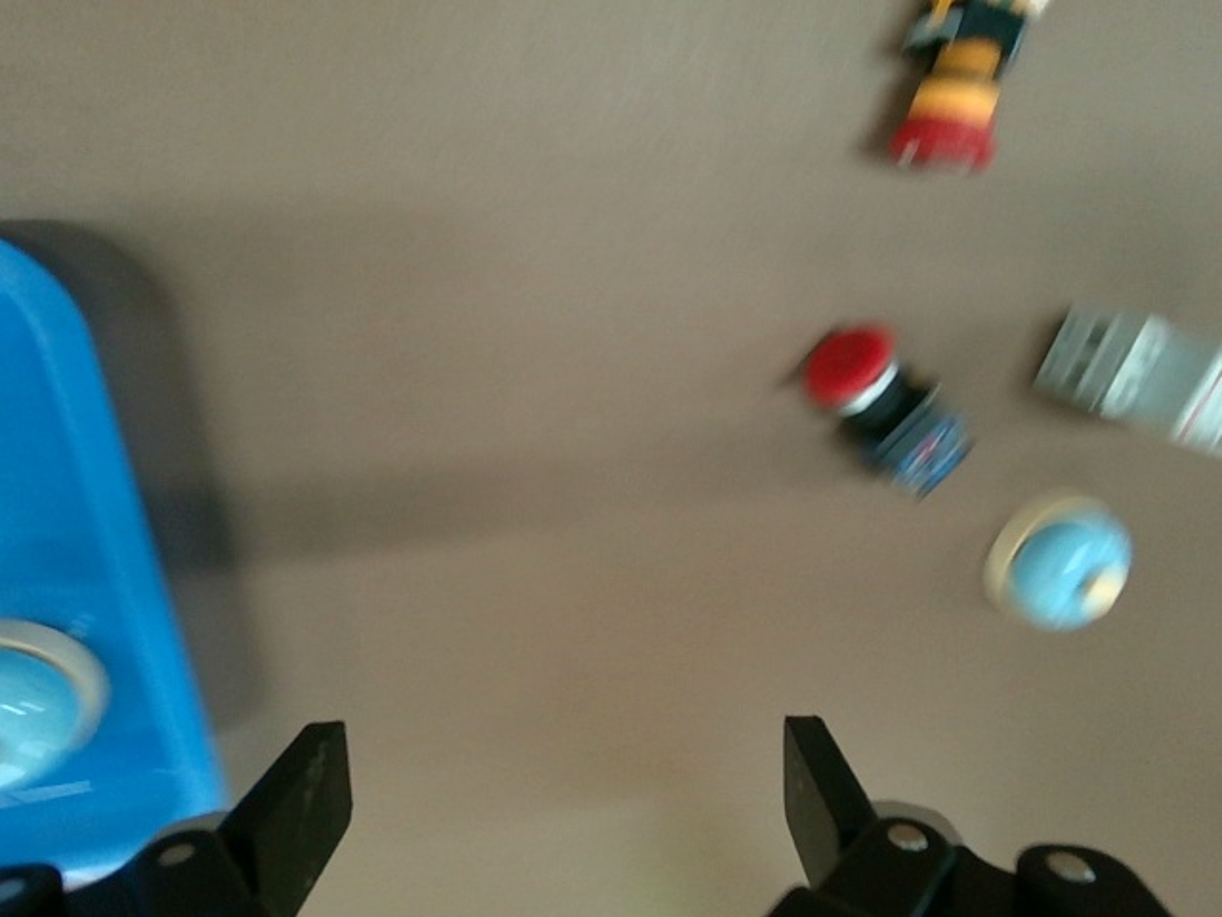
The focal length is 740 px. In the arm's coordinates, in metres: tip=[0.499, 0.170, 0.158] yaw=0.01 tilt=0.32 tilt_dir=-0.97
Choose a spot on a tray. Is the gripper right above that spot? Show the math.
Tray: pixel (84, 554)
Where the gripper would land: (514, 462)
Gap right in the picture ~ -0.166 m
Gap up in the picture ~ -0.019 m
Picture right, in the arm's axes = (cos(yaw), sin(yaw)) = (cos(0.01), sin(0.01)) = (1.000, 0.010)
Picture up, in the arm's axes = (-sin(yaw), cos(yaw)) = (-0.010, 1.000)
Move = gap right * picture right + gap up * picture up = -0.166 * (1.000, 0.010) + (-0.019) * (-0.010, 1.000) = (-0.166, -0.021) m
New position = tip + move = (0.499, 0.170) + (-0.166, -0.021) = (0.333, 0.149) m
Length of the move = sqrt((-0.166)**2 + (-0.021)**2) = 0.167 m
Lined up (within 0.02 m)? 0.167 >= 0.02, so no
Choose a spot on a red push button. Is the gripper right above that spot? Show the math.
Red push button: pixel (884, 398)
Where the gripper would land: (514, 462)
Gap right in the picture ~ 0.154 m
Gap up in the picture ~ 0.024 m
Picture right, in the arm's axes = (cos(yaw), sin(yaw)) = (cos(0.01), sin(0.01)) = (1.000, 0.010)
Picture up, in the arm's axes = (-sin(yaw), cos(yaw)) = (-0.010, 1.000)
Move = gap right * picture right + gap up * picture up = 0.154 * (1.000, 0.010) + 0.024 * (-0.010, 1.000) = (0.154, 0.026) m
New position = tip + move = (0.499, 0.170) + (0.154, 0.026) = (0.653, 0.196) m
Length of the move = sqrt(0.154**2 + 0.026**2) = 0.156 m
Lined up (within 0.02 m)? 0.156 >= 0.02, so no
